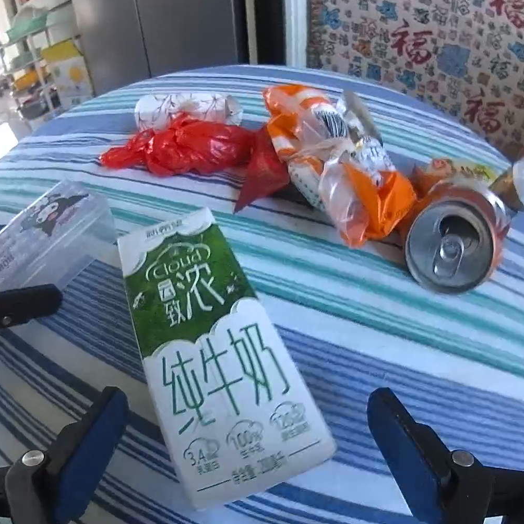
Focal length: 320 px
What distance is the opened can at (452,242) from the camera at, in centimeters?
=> approximately 14.1 centimeters
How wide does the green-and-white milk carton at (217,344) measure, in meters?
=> approximately 0.047 meters
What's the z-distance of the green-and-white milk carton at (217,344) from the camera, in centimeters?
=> approximately 10.8 centimeters
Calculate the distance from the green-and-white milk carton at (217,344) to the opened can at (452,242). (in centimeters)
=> approximately 13.0 centimeters
